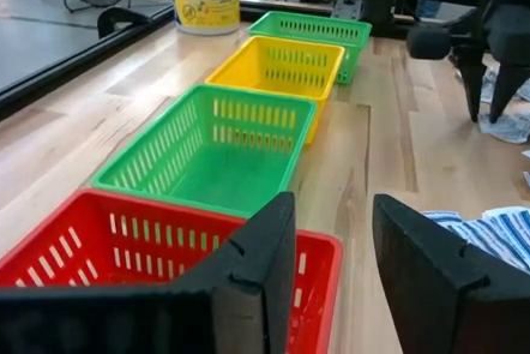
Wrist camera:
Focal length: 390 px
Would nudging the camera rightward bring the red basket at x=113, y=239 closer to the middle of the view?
No
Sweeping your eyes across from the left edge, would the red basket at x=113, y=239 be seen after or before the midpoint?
Before
